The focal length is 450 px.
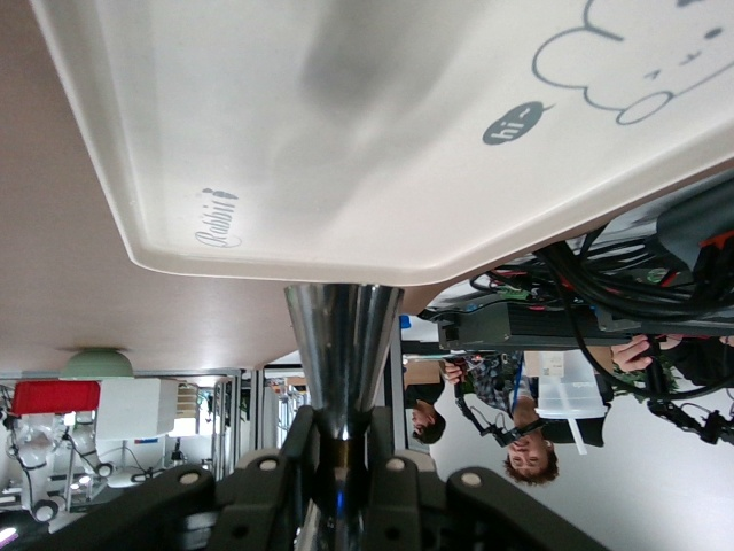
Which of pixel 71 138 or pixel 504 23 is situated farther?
pixel 71 138

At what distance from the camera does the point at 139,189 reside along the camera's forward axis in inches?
7.91

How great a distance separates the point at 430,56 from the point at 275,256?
20.8 centimetres

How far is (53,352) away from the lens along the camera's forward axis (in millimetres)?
897

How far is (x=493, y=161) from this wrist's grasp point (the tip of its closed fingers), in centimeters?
13.2

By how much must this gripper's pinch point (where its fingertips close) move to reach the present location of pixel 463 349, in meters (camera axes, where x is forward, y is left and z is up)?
(0.405, -0.130, -0.026)

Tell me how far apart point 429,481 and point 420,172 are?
13.0 cm

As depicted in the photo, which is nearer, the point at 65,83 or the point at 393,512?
the point at 393,512

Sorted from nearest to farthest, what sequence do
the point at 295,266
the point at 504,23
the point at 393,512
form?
the point at 393,512, the point at 504,23, the point at 295,266

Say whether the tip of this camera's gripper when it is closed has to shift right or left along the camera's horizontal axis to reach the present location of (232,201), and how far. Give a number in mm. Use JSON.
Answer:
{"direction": "left", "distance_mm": 58}

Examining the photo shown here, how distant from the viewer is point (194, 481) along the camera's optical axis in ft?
0.357

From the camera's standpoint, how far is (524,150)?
0.183 m

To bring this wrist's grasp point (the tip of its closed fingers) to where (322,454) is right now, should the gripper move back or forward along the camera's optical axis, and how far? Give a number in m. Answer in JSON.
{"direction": "back", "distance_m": 0.027}

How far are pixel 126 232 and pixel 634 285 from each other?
0.324 metres

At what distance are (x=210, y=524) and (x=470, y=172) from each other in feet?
0.543

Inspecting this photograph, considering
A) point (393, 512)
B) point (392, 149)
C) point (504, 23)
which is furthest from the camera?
point (392, 149)

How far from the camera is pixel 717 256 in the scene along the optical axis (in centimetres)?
25.8

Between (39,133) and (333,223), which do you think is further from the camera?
(333,223)

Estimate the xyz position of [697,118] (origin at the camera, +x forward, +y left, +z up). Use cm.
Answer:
(16.4, -12.2, 6.0)

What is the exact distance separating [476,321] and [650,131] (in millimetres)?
361

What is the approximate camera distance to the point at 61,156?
0.175 metres

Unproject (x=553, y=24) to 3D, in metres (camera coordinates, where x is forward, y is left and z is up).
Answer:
(0.118, -0.049, 0.069)

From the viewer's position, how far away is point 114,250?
0.948 ft

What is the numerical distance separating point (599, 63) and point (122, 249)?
11.06 inches

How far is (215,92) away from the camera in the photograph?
139 mm

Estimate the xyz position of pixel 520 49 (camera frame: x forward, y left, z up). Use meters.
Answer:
(0.127, -0.043, 0.066)

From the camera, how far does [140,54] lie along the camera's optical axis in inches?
4.79
